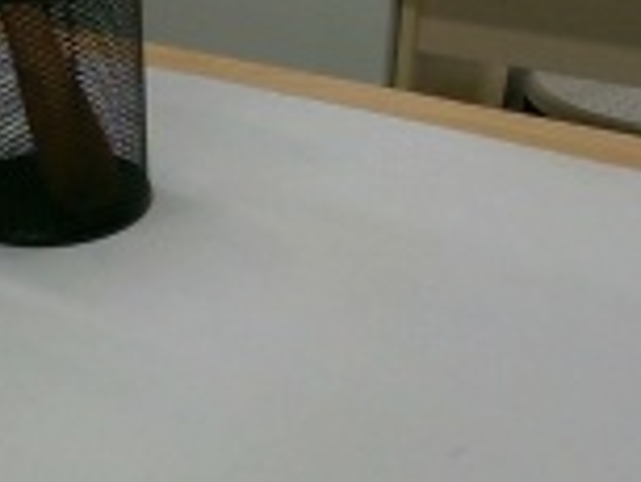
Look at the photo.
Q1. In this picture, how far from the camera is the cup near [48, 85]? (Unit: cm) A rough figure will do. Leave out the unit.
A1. 32

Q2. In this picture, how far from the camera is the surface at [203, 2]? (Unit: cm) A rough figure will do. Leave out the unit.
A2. 172

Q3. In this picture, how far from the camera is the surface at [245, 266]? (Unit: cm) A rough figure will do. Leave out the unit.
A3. 34

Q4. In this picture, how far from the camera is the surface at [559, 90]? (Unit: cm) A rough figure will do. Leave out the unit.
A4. 199

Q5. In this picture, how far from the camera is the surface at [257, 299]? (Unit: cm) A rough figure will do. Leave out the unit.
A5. 32

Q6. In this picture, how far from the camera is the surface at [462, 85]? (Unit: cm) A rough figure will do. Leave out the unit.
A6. 187

